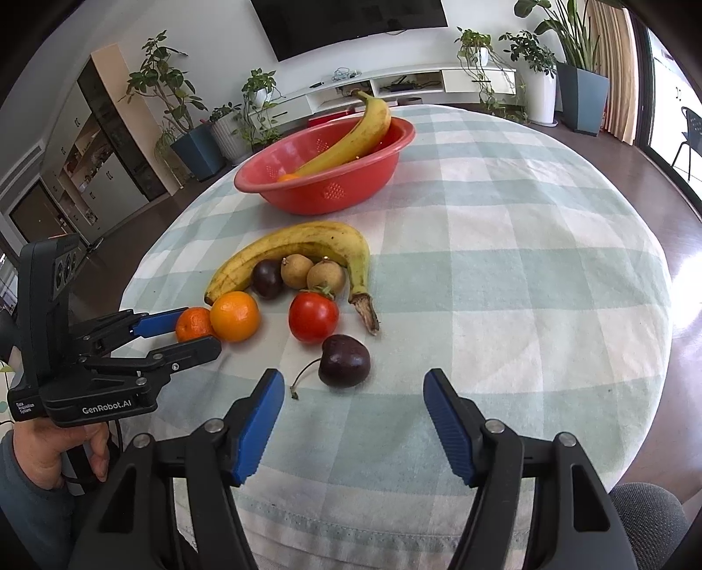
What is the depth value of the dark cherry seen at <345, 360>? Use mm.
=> 135mm
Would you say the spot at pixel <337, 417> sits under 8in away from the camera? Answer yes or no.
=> yes
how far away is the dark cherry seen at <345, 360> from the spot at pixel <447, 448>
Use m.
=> 0.069m
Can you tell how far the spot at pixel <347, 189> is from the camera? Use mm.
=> 215mm
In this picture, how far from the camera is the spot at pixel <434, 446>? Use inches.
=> 4.4in
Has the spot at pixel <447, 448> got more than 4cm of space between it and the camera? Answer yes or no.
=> yes
